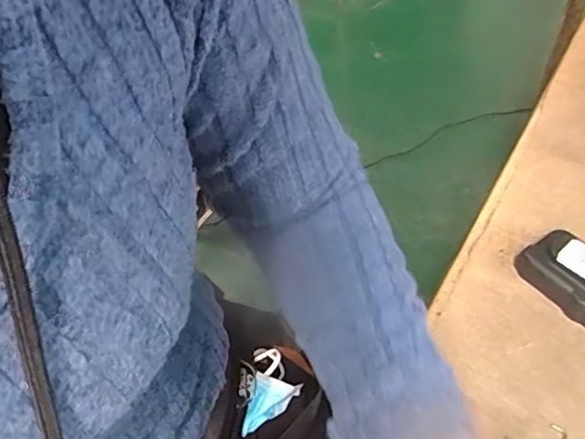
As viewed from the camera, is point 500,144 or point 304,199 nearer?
point 304,199

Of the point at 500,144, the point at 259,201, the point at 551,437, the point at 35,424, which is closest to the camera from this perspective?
the point at 35,424

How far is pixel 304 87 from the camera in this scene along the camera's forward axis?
24.8 cm

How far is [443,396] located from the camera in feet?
0.807

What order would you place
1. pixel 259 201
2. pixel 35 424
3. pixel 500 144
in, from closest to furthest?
pixel 35 424, pixel 259 201, pixel 500 144

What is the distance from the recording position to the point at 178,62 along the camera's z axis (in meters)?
0.178

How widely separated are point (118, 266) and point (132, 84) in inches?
2.18

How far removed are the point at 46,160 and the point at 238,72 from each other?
89 mm

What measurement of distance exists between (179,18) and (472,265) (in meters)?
0.324

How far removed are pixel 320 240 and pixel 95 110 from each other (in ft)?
0.521

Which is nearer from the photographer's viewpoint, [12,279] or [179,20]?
[12,279]

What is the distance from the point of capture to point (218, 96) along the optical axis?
21.1 centimetres

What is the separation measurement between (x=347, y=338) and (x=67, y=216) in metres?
0.162

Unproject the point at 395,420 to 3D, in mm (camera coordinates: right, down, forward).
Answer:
(46, 90, 241)

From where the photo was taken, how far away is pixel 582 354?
371mm

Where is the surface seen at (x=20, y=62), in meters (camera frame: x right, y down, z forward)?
(-0.069, -0.040, 0.138)

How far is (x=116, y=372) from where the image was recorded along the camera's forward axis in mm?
169

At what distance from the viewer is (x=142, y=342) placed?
0.574 feet

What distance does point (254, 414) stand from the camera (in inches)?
15.09

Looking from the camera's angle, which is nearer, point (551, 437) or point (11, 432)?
point (11, 432)

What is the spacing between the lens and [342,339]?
27.1cm

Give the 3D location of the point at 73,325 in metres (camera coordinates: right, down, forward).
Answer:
(-0.063, 0.031, 0.154)

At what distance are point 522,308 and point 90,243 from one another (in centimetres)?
33.7
